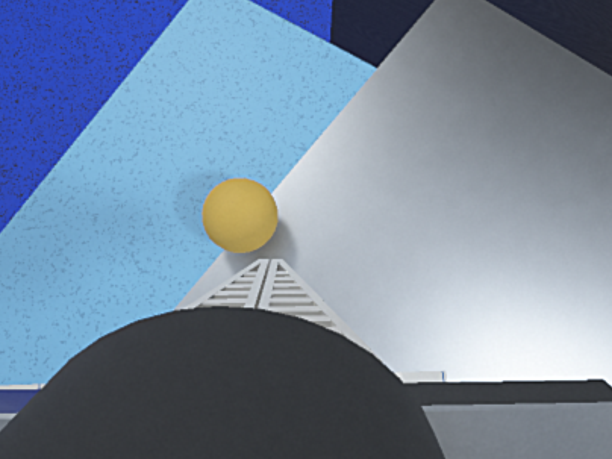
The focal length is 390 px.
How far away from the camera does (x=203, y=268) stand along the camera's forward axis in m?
0.220

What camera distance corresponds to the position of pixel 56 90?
126.4 cm

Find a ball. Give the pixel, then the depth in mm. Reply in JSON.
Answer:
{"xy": [240, 215], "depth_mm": 185}

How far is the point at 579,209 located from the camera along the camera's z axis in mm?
221

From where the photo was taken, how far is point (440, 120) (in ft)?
0.763

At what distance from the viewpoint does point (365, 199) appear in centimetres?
22.5
